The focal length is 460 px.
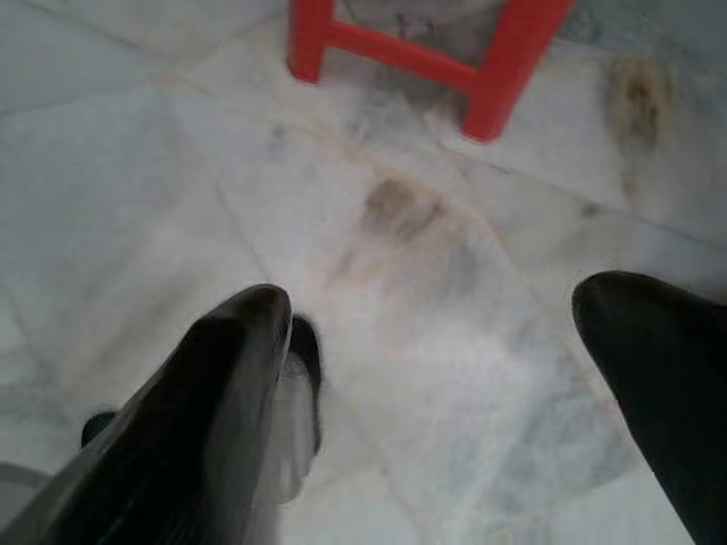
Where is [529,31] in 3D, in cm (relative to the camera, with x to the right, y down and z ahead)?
(16.9, -24.5, 47.2)

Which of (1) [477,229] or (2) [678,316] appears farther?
(1) [477,229]

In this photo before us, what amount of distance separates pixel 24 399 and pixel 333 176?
51.8 centimetres

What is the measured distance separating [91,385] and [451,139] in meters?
0.615

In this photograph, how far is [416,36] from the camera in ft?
2.300

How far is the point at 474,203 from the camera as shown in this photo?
0.677 meters

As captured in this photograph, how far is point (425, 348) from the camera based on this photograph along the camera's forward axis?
25.53 inches

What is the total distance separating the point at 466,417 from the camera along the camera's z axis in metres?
0.639

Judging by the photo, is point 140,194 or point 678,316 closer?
point 678,316

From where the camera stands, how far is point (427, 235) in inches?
26.27

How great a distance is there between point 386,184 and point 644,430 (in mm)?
613

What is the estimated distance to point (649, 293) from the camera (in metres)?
0.078

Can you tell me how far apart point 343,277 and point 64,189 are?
0.418 metres

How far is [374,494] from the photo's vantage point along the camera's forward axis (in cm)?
62.4

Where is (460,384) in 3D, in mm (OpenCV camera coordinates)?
(133, 161, 644)

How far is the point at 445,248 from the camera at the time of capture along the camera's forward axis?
667mm

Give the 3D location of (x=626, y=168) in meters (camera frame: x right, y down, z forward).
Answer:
(0.401, -0.155, 0.707)

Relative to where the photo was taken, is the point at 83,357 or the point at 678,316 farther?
the point at 83,357

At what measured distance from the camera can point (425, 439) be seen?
2.079 ft

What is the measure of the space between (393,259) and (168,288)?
318 mm

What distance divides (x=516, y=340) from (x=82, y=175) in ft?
2.177
